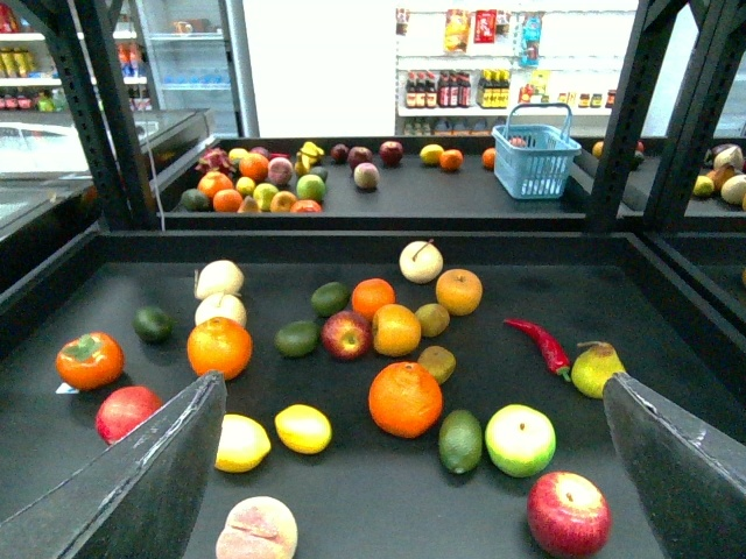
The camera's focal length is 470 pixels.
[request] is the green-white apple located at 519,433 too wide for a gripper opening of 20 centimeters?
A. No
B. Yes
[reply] A
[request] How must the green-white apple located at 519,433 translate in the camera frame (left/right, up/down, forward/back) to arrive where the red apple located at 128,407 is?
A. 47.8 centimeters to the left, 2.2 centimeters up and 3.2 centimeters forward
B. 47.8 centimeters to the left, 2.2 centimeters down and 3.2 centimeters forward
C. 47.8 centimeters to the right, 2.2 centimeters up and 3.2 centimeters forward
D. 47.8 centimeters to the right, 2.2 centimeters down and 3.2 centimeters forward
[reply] A
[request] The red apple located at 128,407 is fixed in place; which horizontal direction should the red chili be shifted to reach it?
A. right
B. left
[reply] B
